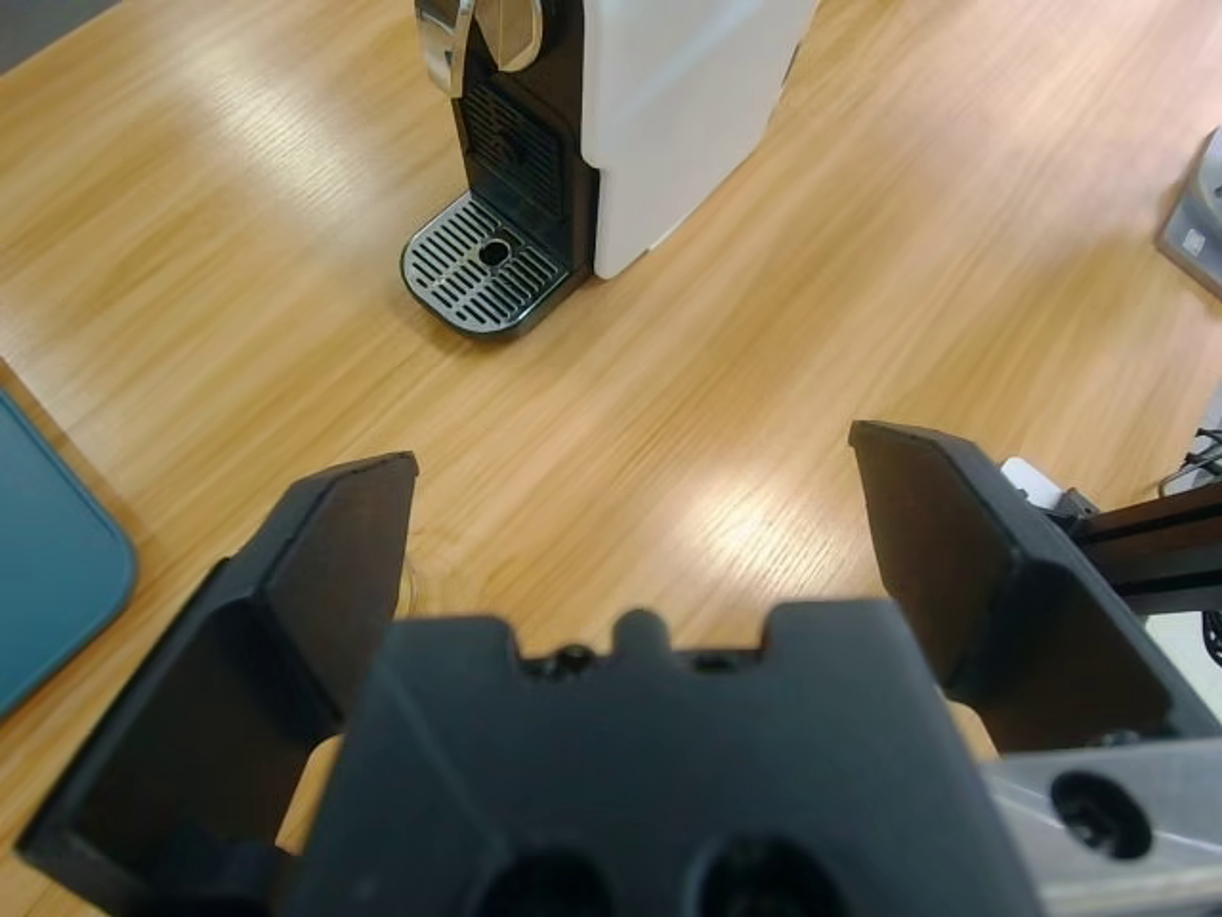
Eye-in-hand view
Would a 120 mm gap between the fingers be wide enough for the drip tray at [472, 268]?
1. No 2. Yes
2
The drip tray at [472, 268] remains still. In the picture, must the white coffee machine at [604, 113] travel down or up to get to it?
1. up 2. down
2
